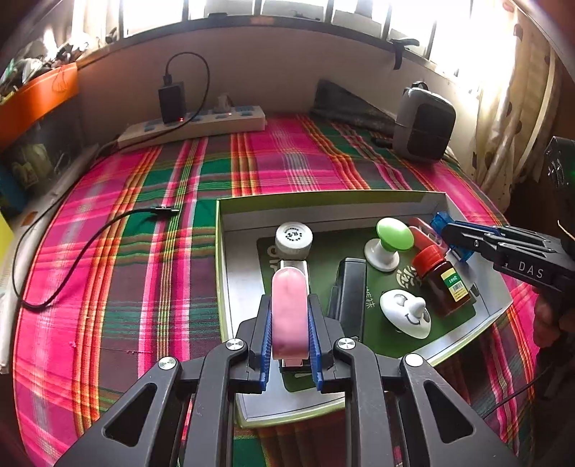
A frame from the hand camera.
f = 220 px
camera-to-smooth pink bar at pixel [289, 317] distance: 10.2 centimeters
the brown bottle at pixel [443, 282] distance from viewpoint: 13.5 centimeters
depth of the mushroom-shaped knob at pixel [393, 237]: 15.3 centimeters
the flat black rectangular box at pixel [348, 287] depth (from camera): 12.8 centimeters
camera range to the round white ribbed cap at pixel [294, 239]: 15.7 centimeters
